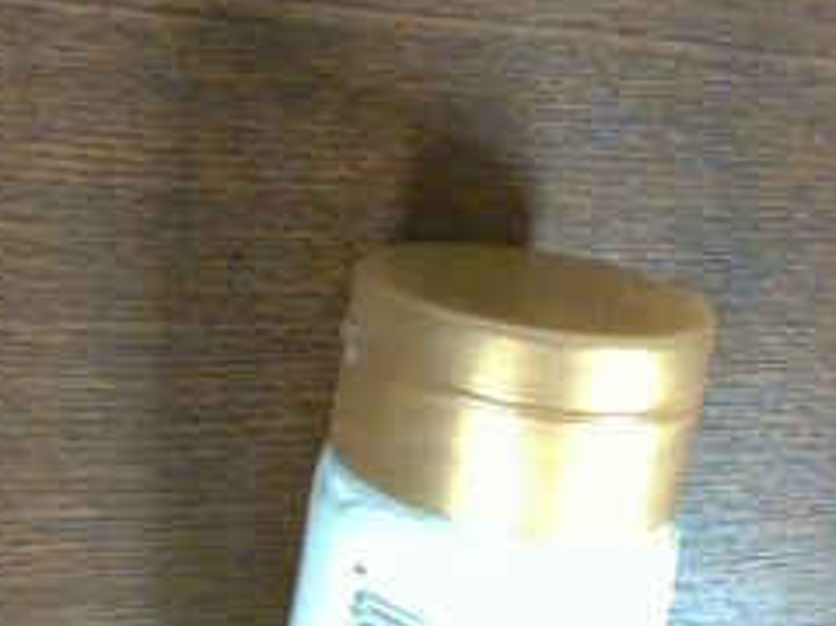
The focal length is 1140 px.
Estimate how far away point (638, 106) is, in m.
0.176
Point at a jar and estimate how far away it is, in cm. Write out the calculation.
Location: (484, 596)
Opposite edges: (301, 566), (664, 625)
Size in pixels = sqrt((664 - 301)^2 + (625 - 566)^2) = 368 px
Actual size: about 4.8 cm
Distance from the camera = focal length * actual size / size in pixels = 1140 * 4.8 / 368 = 14.9 cm
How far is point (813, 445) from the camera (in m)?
0.201
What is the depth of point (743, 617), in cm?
20.8
